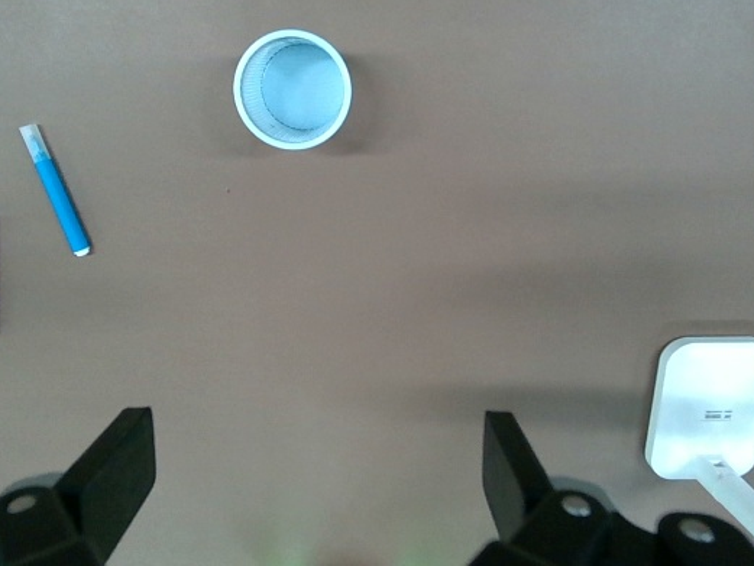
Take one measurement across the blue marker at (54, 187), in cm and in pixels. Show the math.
Real span ≈ 13.2 cm
Opposite edges: (27, 126), (84, 255)
Span in the image = √((84 − 27)² + (255 − 126)²) = 141 px
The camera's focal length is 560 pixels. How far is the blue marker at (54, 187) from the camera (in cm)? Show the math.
Depth = focal length × real span ÷ span in the image = 560 × 13.2 ÷ 141 = 52.4 cm
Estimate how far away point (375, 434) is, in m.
0.617
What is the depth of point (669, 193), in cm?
55.2
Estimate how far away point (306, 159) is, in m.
0.539
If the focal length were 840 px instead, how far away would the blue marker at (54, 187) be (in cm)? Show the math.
Depth = focal length × real span ÷ span in the image = 840 × 13.2 ÷ 141 = 78.6 cm
